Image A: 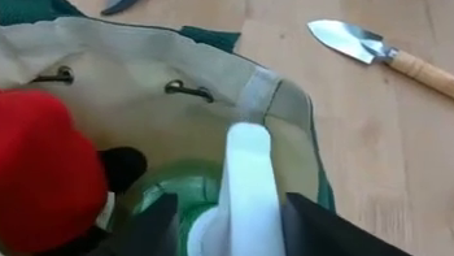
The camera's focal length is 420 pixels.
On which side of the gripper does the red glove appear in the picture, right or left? left
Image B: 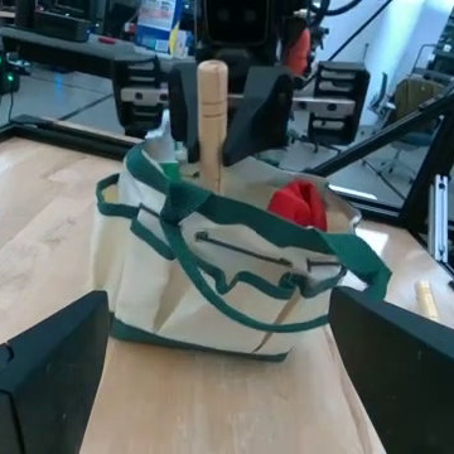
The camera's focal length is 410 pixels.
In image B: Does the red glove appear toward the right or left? right
